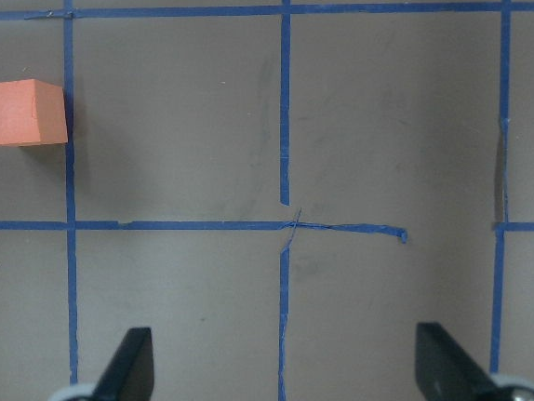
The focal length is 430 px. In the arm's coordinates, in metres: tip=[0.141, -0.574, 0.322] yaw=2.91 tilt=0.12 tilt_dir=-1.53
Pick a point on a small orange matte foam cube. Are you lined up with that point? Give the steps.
Small orange matte foam cube: pixel (22, 110)
Where the gripper would land: (272, 232)
Error right in the picture ≈ -0.245 m
Error up in the picture ≈ 0.135 m
Picture right, in the arm's axes = (cos(yaw), sin(yaw)) = (cos(2.91), sin(2.91)) = (-0.973, 0.230)
Picture up, in the arm's axes = (-sin(yaw), cos(yaw)) = (-0.230, -0.973)
Move = error right * picture right + error up * picture up = -0.245 * (-0.973, 0.230) + 0.135 * (-0.230, -0.973) = (0.207, -0.188) m
Target = tip + move = (0.141, -0.574) + (0.207, -0.188) = (0.348, -0.762) m
Length of the move = sqrt(0.207^2 + (-0.188)^2) = 0.280 m
Lined up (within 0.02 m)? 0.280 >= 0.02, so no
